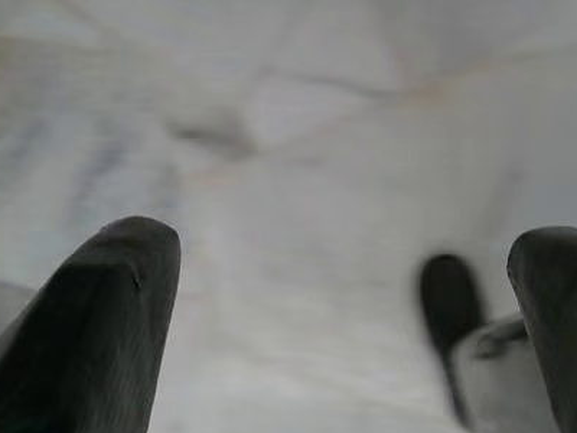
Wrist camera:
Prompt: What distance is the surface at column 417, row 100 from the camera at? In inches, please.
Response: 25.2 in

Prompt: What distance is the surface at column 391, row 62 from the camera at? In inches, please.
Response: 26.0 in

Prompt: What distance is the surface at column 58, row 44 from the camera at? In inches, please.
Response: 31.6 in

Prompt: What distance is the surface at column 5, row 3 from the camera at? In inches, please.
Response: 32.3 in

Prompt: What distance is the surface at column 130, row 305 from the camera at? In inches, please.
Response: 2.8 in

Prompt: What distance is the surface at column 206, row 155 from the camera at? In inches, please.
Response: 27.5 in

